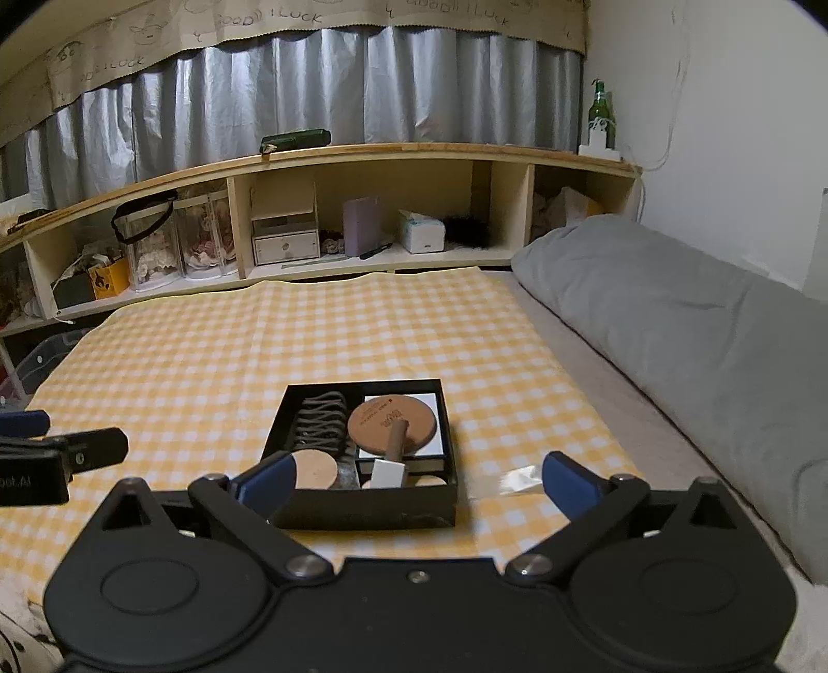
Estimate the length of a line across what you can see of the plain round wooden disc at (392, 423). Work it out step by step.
True size ≈ 9.8 cm
Edges: (347, 428), (436, 420)
Size in the image = √((436 − 347)² + (428 − 420)²) = 89 px
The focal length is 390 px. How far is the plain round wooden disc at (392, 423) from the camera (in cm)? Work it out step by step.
Distance = focal length × true size / size in the image = 390 × 9.8 / 89 = 42.9 cm
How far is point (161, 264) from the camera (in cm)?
83.4
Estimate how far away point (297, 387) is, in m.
0.471
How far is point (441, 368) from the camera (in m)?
0.605
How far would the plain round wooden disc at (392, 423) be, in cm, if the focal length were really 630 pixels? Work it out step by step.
Distance = focal length × true size / size in the image = 630 × 9.8 / 89 = 69.4 cm
